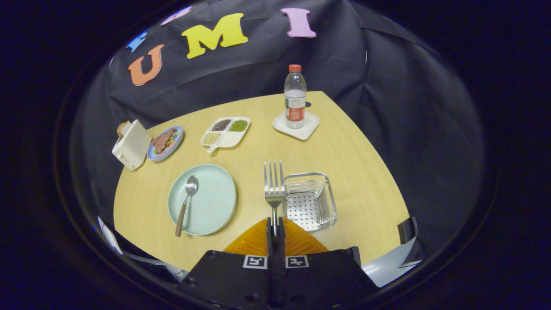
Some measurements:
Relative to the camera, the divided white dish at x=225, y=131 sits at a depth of 44 cm.
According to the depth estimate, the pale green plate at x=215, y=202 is 28 cm from the camera.
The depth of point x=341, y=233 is 22 cm.
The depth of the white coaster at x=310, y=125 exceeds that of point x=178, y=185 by 15 cm.
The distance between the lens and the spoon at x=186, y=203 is 26 cm.
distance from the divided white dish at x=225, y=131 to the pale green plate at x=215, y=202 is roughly 27 cm
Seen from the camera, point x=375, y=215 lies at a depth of 23 cm.
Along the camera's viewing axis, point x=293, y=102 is 35 cm out.
